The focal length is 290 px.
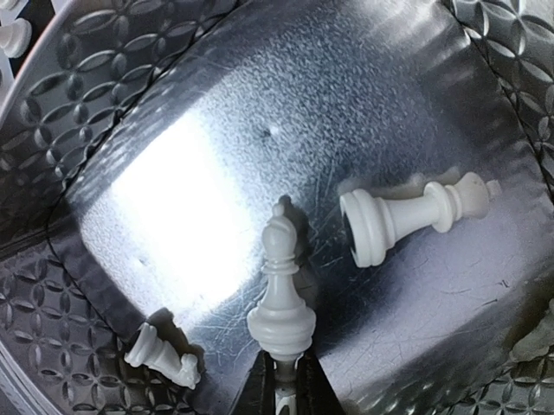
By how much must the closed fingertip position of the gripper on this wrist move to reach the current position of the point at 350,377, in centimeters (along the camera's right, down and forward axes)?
(2.4, 1.0, 0.3)

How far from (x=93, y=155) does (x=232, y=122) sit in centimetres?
5.3

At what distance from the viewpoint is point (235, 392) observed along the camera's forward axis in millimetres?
104

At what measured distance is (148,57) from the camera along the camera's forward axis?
6.6 cm

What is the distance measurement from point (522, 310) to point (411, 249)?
0.194ft

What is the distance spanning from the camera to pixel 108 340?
0.326ft

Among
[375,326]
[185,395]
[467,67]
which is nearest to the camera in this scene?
[467,67]

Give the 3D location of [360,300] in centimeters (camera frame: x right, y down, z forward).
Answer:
(2.5, 3.0, 8.7)

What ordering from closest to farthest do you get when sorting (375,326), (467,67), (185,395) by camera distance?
1. (467,67)
2. (375,326)
3. (185,395)

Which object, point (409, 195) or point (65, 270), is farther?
point (65, 270)

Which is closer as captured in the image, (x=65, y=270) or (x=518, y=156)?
(x=518, y=156)

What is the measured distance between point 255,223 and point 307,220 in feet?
0.05

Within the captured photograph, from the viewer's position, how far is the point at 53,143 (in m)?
0.06

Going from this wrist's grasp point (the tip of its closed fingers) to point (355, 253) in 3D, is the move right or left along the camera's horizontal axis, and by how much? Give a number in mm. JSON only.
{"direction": "right", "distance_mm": 17}

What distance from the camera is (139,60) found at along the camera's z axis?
6.5cm

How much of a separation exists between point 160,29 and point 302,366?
10.0 cm

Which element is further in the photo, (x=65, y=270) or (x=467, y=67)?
(x=65, y=270)

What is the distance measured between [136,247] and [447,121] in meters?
0.11

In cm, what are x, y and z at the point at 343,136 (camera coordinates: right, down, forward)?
(1.7, -1.9, 7.7)

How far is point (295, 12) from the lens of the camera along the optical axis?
7.1 cm

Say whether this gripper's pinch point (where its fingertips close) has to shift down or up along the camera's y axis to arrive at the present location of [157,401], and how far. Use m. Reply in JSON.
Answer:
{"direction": "down", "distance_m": 0.029}

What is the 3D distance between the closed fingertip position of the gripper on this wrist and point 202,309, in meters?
0.04

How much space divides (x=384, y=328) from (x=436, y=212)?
4.5cm

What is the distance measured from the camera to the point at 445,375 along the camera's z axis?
3.56 inches

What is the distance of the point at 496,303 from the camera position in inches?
3.21

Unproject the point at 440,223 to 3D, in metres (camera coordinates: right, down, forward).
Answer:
(0.040, 0.005, 0.068)

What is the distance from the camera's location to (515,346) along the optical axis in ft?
0.26
